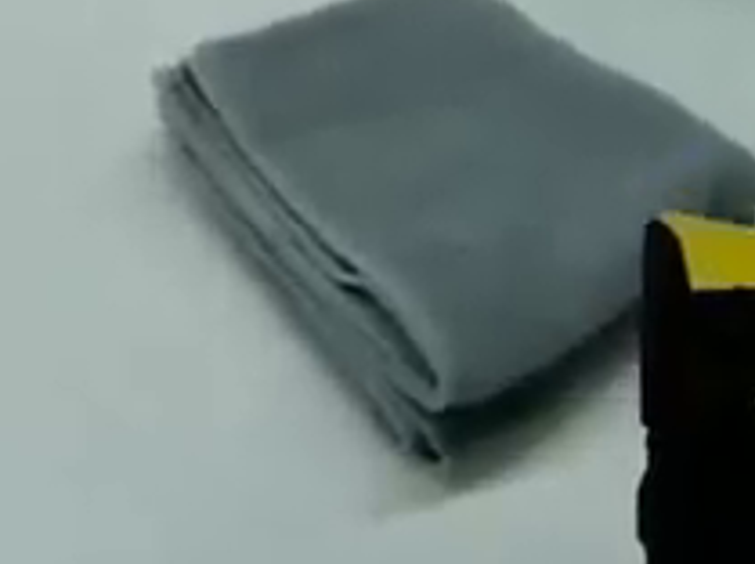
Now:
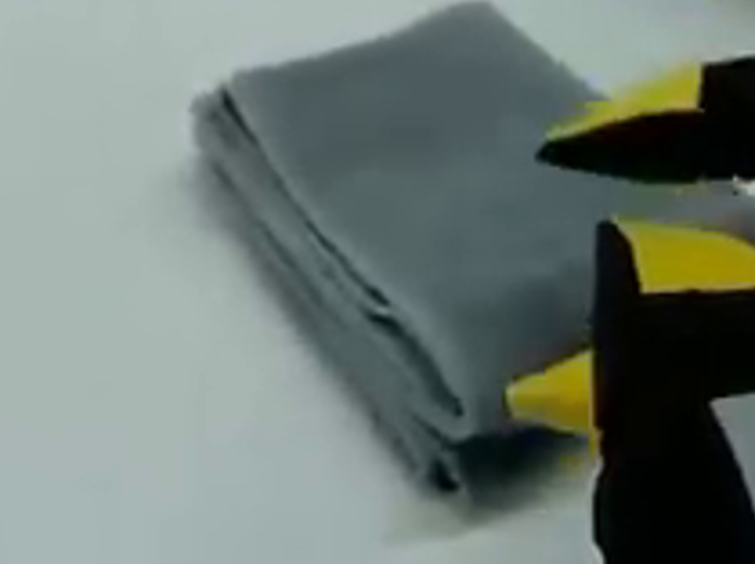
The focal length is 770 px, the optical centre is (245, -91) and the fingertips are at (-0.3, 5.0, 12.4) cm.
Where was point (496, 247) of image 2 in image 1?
[466, 212]
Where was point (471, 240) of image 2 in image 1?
[440, 205]
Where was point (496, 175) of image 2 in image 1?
[463, 137]
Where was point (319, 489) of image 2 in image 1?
[296, 464]
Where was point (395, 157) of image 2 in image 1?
[359, 122]
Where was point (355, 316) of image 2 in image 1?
[326, 286]
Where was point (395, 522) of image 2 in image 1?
[377, 494]
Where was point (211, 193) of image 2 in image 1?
[178, 168]
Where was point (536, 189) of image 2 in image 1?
[504, 150]
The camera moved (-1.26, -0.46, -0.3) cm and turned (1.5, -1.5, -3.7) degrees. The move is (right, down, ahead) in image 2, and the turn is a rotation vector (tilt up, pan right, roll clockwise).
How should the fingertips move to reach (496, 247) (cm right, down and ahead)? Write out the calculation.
Match in image 1: (466, 212)
Lens distortion: too large to triangulate
Estimated depth ≈ 21.9 cm
Right of the camera ≈ 8.0 cm
Down from the camera ≈ 10.8 cm
From the fingertips = (right, down, depth) - fingertips = (8.0, 10.8, 21.9) - (-0.3, 5.0, 12.4) = (8.3, 5.8, 9.5) cm
If I closed now, would that point be between the fingertips? no
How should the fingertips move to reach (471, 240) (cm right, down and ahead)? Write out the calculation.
Match in image 1: (440, 205)
Lens distortion: too large to triangulate
Estimated depth ≈ 22.3 cm
Right of the camera ≈ 7.2 cm
Down from the camera ≈ 10.6 cm
From the fingertips = (right, down, depth) - fingertips = (7.2, 10.6, 22.3) - (-0.3, 5.0, 12.4) = (7.5, 5.6, 9.9) cm
If I closed now, would that point be between the fingertips? no
